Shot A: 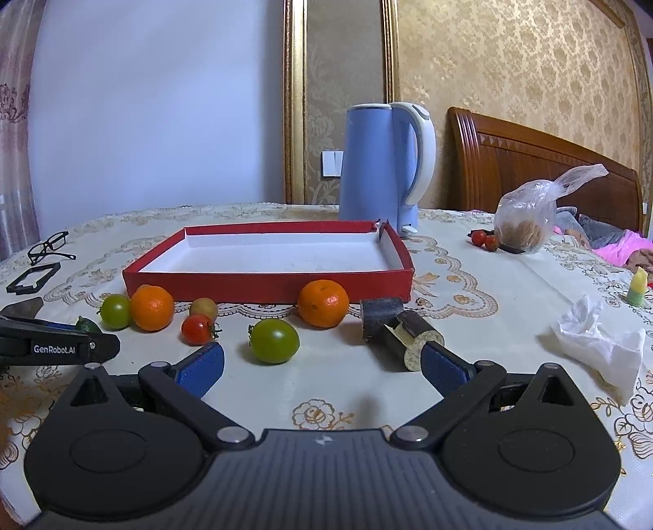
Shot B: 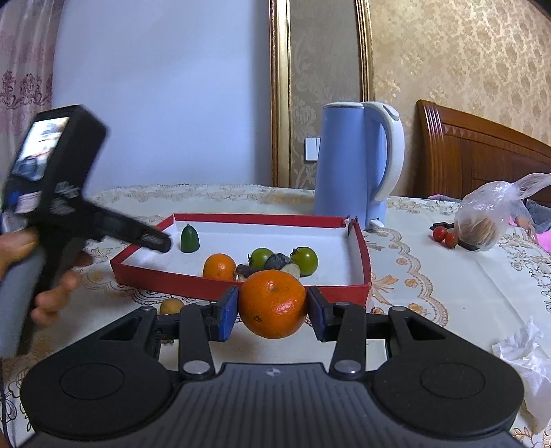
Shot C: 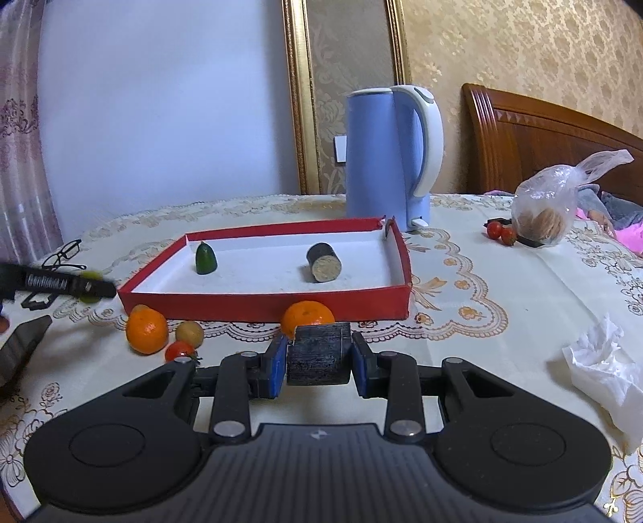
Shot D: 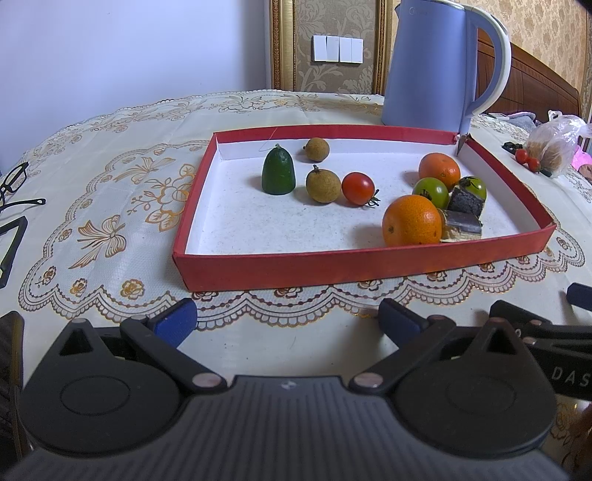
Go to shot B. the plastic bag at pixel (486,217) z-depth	0.32 m.
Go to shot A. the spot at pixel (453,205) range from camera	1.10 m.
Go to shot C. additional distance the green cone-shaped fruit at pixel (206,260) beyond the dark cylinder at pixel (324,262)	0.05 m.
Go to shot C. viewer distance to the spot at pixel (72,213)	1.05 m.
